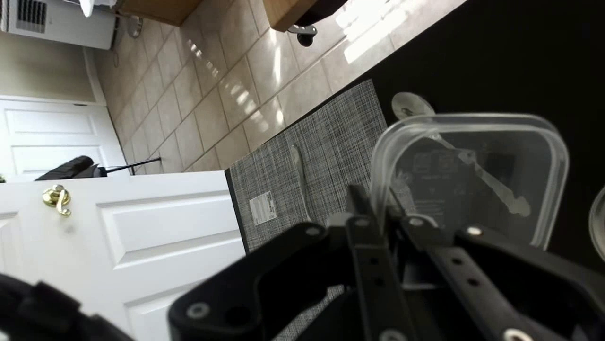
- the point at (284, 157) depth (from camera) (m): 0.54
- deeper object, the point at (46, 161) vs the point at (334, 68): point at (46, 161)
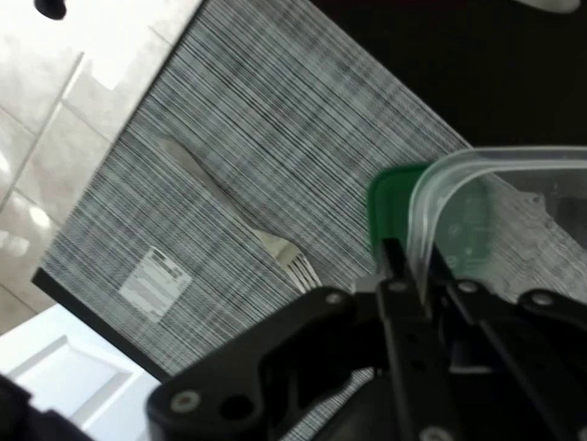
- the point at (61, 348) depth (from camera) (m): 1.22
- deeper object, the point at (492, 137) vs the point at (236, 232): point at (236, 232)
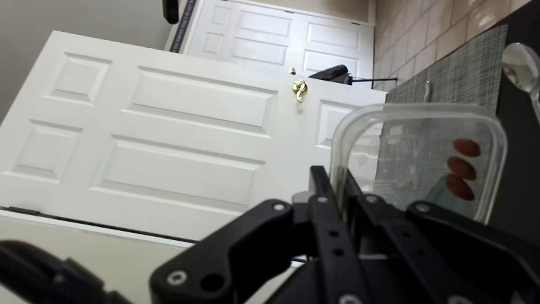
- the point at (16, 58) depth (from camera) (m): 1.52
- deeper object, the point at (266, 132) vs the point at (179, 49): point at (179, 49)
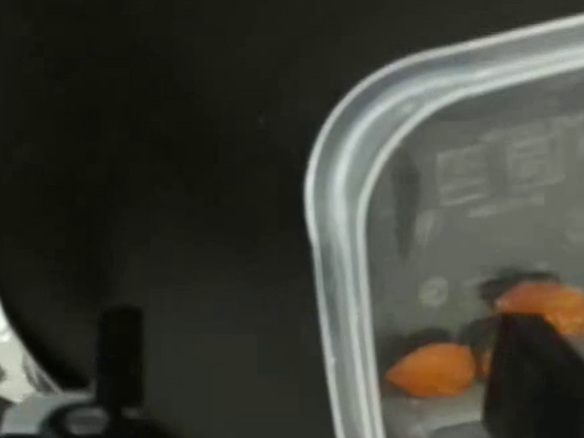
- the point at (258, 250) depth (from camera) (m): 0.19
